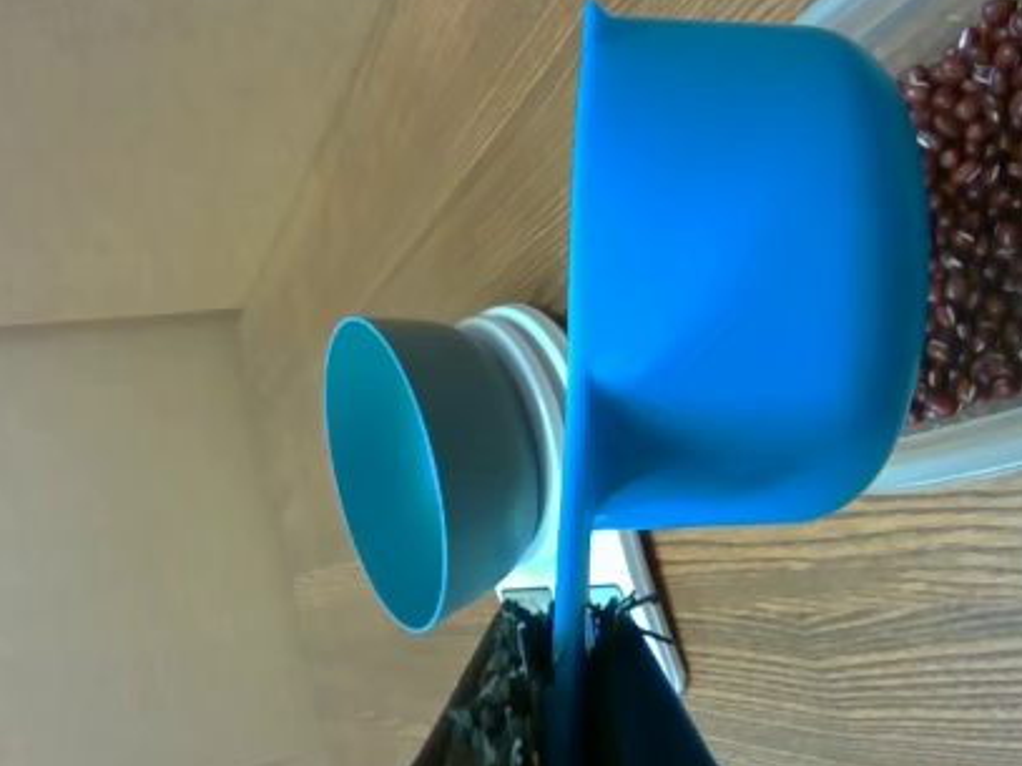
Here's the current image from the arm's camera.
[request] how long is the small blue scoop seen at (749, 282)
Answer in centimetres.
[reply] 6.3 centimetres
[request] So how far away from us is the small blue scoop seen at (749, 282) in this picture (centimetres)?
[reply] 9.1 centimetres
